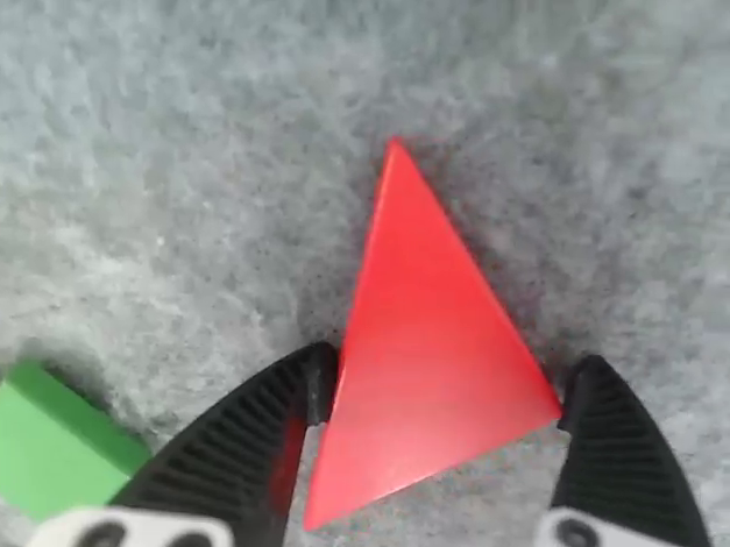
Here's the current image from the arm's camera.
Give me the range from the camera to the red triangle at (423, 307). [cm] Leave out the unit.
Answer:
10.0
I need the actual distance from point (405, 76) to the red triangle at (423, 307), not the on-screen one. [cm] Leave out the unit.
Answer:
4.1
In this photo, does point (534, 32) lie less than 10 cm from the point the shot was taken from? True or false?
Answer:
True.
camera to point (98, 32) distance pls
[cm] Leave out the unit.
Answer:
8.4
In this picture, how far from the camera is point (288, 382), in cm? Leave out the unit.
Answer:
10.2
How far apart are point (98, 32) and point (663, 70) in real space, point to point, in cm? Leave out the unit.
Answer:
8.9
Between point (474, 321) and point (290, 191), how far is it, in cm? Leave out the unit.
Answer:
4.2
